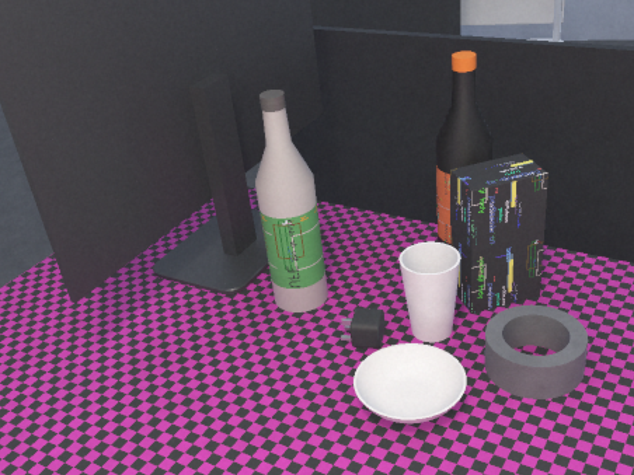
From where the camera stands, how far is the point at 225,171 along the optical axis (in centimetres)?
109.3

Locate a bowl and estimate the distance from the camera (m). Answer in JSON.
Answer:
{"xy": [410, 383], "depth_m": 0.881}

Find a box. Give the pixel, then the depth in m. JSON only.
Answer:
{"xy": [498, 230], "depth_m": 0.932}

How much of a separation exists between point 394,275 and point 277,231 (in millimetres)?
210

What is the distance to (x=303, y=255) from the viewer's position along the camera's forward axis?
0.99 metres

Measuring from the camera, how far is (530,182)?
911 millimetres

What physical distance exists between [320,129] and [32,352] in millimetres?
841

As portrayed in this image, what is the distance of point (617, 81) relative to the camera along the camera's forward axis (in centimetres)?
126.3

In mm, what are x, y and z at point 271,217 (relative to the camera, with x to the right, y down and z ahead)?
(-58, -25, 962)

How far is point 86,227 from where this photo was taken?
913mm

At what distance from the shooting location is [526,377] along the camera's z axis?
82.9 centimetres

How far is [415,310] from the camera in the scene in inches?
36.42

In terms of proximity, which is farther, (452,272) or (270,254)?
(270,254)

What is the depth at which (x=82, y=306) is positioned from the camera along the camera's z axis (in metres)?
1.10

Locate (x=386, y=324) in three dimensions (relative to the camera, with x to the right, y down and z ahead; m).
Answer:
(0.092, 0.115, 0.989)

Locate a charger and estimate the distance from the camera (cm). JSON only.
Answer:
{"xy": [365, 328], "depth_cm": 93.0}

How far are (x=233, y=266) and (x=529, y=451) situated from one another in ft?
1.74

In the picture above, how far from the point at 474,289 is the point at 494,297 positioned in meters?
0.04

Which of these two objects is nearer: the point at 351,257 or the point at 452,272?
the point at 452,272

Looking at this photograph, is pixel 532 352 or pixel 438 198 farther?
pixel 438 198
